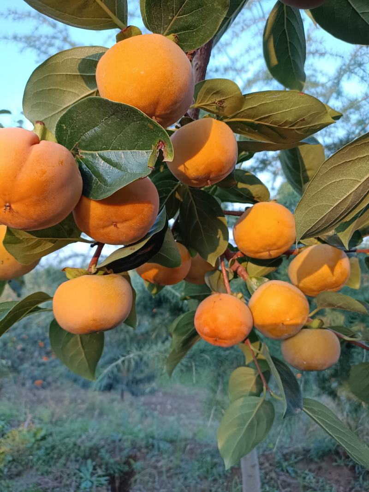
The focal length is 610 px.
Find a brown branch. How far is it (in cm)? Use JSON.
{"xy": [200, 70], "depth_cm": 65.4}
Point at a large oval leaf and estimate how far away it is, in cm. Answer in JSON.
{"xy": [111, 144], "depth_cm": 43.7}
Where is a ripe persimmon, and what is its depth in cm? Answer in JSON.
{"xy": [223, 320], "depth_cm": 64.8}
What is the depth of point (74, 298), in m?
0.539
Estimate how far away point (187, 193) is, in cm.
68.5
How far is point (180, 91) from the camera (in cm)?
46.3
